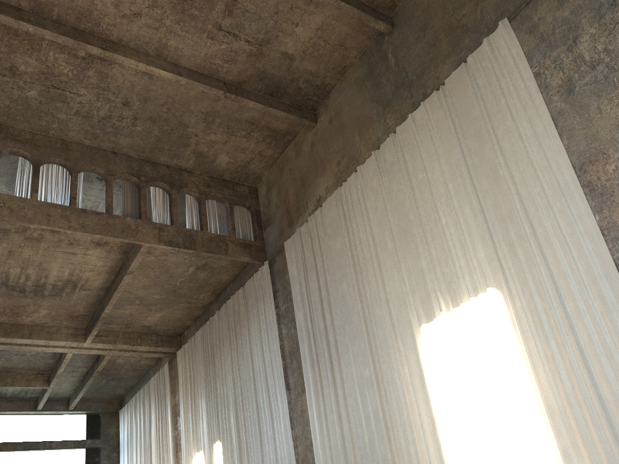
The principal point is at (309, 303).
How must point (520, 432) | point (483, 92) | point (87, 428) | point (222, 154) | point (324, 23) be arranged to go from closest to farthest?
point (520, 432)
point (483, 92)
point (324, 23)
point (222, 154)
point (87, 428)

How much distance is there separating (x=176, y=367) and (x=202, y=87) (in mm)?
12073

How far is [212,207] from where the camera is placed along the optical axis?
16025 mm

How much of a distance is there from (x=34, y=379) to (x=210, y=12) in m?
17.9

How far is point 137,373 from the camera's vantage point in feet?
81.0

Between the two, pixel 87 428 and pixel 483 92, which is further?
pixel 87 428

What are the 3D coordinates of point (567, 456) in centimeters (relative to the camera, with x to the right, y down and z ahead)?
(356, 210, 732)

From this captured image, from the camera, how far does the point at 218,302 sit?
1856 cm

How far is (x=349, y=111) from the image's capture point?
42.6 feet

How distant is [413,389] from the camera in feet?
32.4

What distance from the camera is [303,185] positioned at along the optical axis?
14.5 m

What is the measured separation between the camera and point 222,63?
41.0 ft

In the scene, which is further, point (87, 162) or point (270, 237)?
point (270, 237)

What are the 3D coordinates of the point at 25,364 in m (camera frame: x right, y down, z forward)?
(-11.64, 2.49, 21.74)

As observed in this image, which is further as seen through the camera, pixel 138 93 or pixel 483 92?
pixel 138 93

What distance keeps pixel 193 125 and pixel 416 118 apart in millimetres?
6358

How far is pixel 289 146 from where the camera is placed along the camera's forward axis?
15376 millimetres

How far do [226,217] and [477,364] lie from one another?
965 centimetres

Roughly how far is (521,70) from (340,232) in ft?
16.9

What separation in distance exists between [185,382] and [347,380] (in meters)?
9.96

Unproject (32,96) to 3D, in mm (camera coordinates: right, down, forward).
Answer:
(-6545, -4887, 12544)

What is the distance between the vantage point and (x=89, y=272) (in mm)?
15881

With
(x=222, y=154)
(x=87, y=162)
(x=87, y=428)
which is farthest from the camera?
(x=87, y=428)
